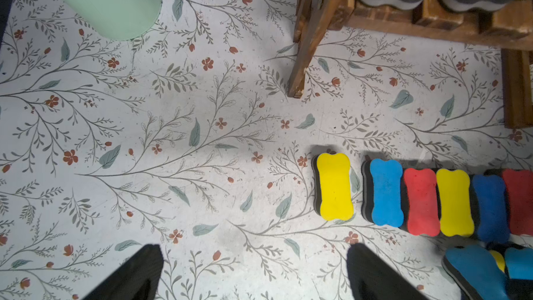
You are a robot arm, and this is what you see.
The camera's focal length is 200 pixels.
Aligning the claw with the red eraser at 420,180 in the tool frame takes 19.4 centimetres right and 5.1 centimetres down.
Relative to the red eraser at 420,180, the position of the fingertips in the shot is lower.
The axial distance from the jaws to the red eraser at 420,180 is 12.1 centimetres.
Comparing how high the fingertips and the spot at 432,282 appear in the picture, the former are higher.
